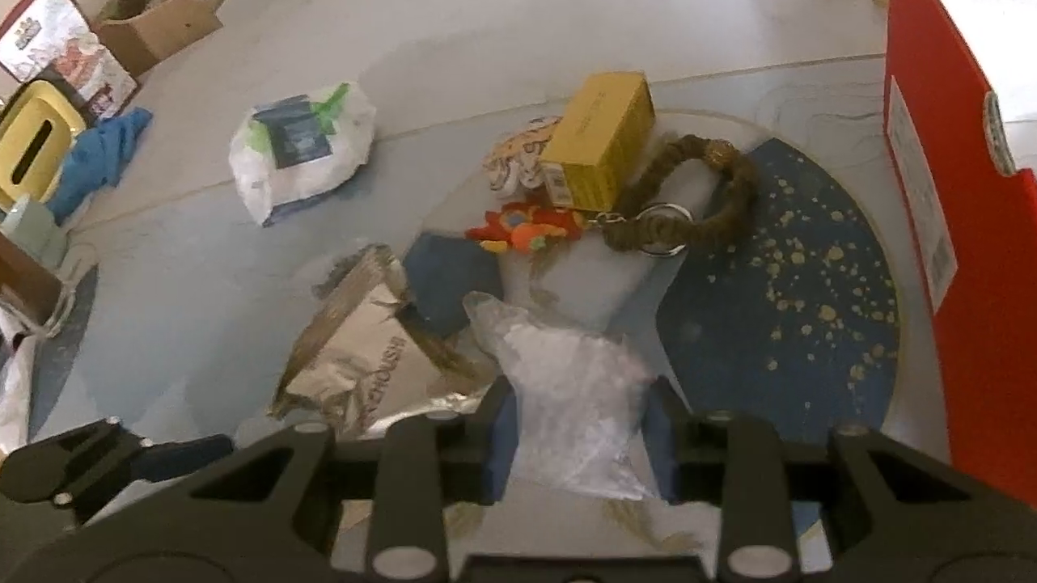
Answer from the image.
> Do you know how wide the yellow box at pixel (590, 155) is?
4.2 cm
